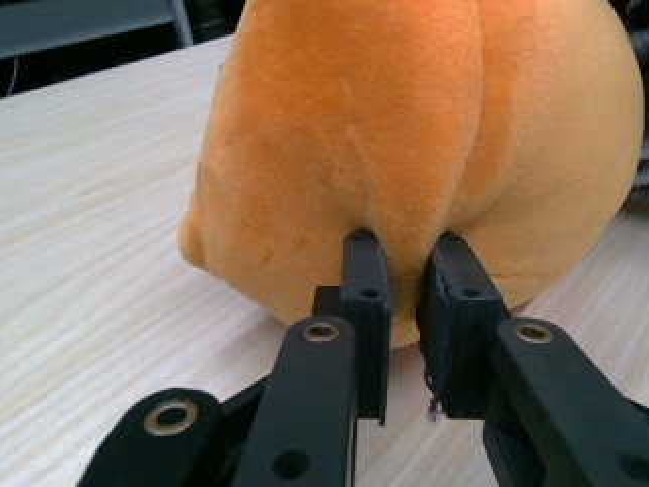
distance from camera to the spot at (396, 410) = 138 millimeters.
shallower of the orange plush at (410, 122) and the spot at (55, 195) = The orange plush at (410, 122).
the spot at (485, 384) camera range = 75 millimeters.
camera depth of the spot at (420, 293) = 95 millimeters.
